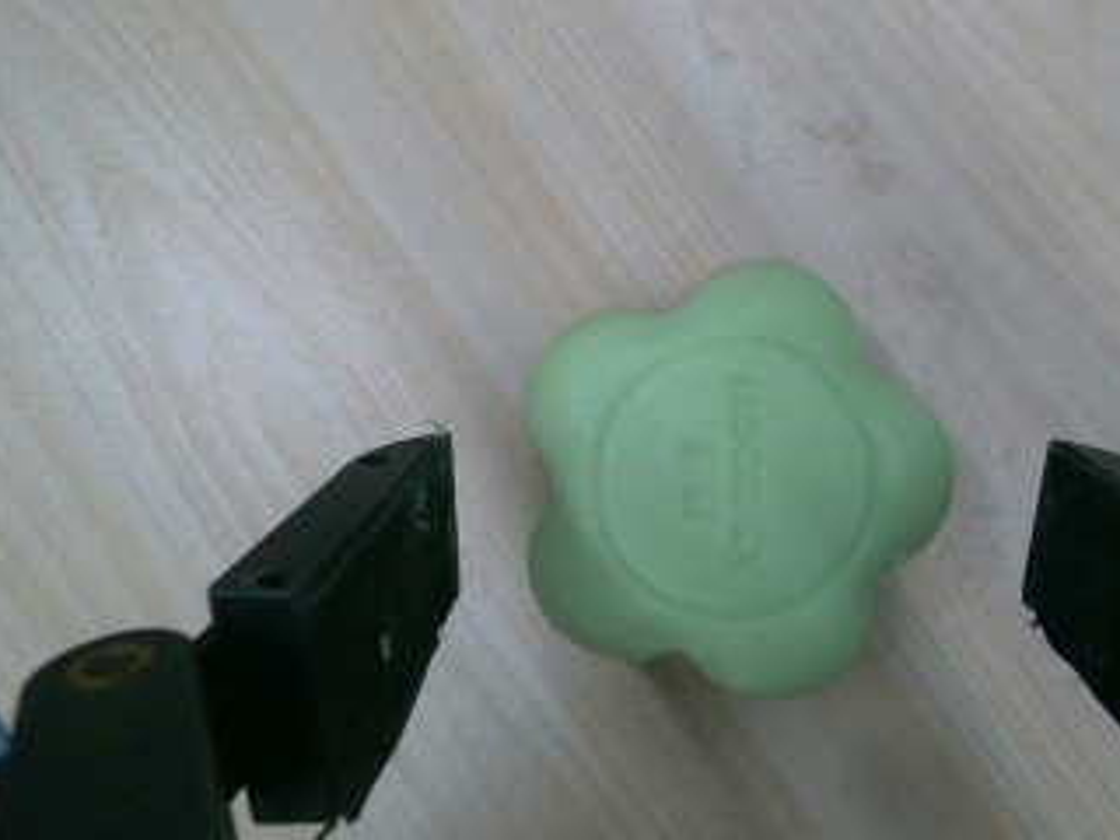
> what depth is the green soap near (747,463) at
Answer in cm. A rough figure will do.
10 cm
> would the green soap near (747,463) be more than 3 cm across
Yes
